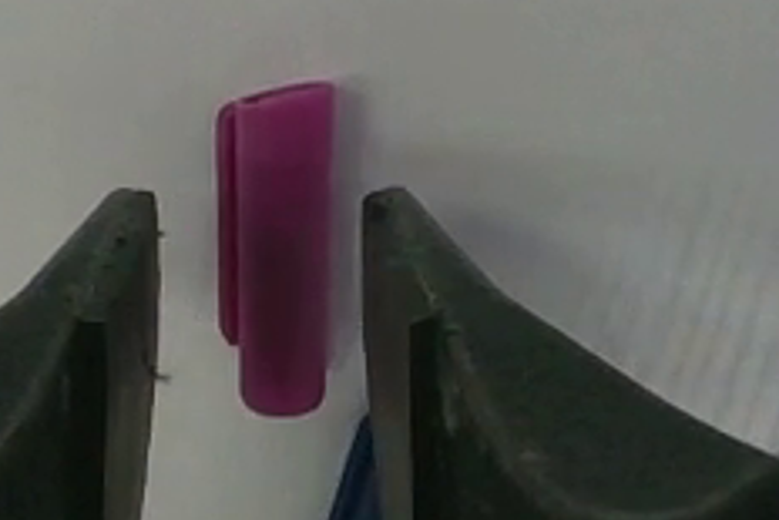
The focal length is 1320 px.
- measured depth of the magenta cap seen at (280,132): 6.1 inches
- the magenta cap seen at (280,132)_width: 0.5 inches
